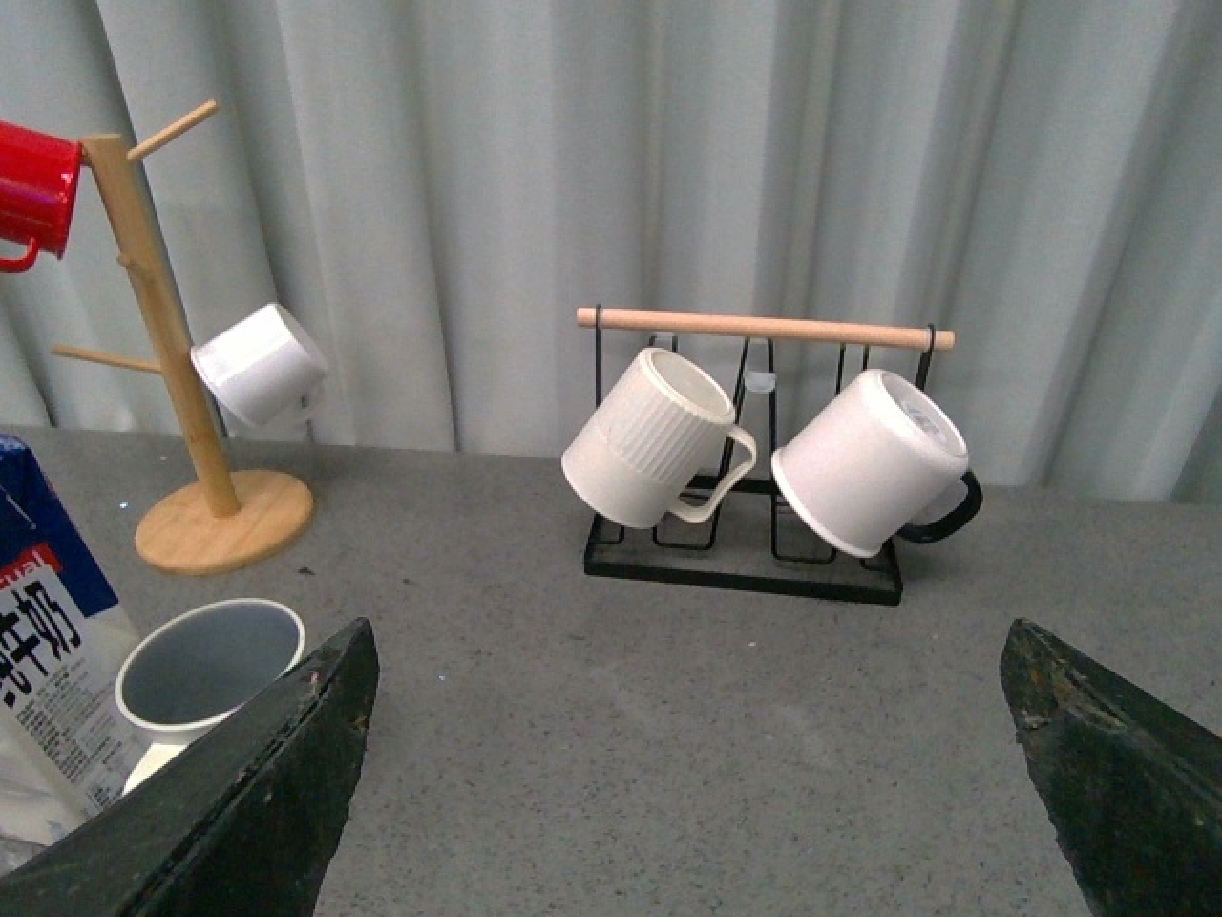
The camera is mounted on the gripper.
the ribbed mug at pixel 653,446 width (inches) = 4.2
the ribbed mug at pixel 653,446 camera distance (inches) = 18.7
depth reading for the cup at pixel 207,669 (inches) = 15.2
